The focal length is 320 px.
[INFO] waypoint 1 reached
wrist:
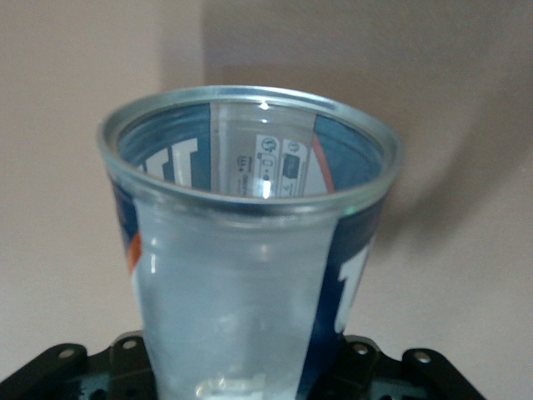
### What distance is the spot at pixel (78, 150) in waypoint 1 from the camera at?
Somewhere near 16.4 cm.

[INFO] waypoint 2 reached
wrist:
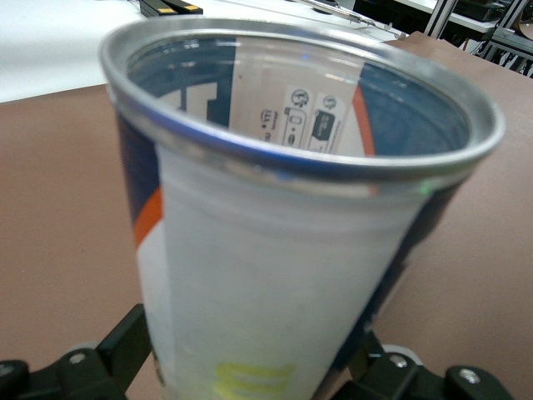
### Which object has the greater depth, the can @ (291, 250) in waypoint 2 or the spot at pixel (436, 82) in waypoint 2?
My answer is the spot at pixel (436, 82) in waypoint 2.

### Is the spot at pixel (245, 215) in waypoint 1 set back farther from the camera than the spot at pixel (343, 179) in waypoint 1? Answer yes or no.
No

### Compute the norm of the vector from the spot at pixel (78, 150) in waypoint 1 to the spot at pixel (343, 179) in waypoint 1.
roughly 13.4 cm

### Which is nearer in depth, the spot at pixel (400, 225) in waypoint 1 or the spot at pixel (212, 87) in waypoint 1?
The closer one is the spot at pixel (212, 87) in waypoint 1.

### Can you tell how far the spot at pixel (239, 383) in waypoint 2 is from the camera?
10.0 cm from the camera.

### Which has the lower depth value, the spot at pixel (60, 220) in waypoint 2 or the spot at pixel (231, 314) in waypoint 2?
Looks like the spot at pixel (231, 314) in waypoint 2.

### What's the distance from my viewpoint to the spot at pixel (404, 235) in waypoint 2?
7.8 cm.

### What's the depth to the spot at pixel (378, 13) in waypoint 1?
11.1 cm.

